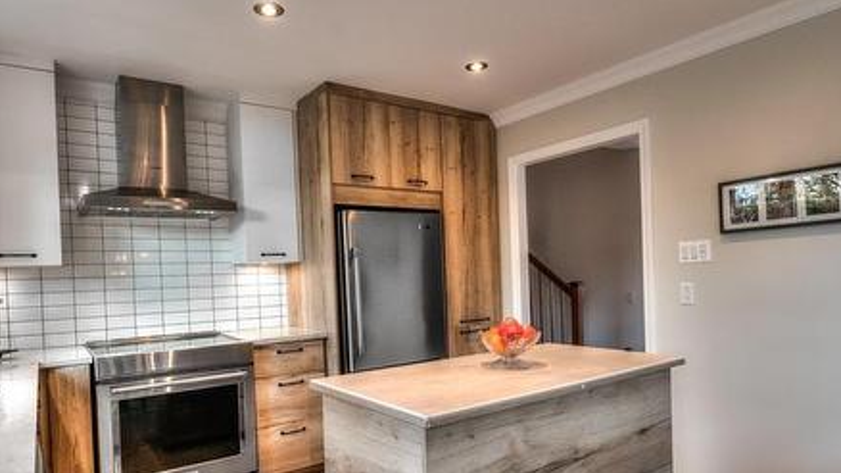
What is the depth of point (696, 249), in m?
2.734
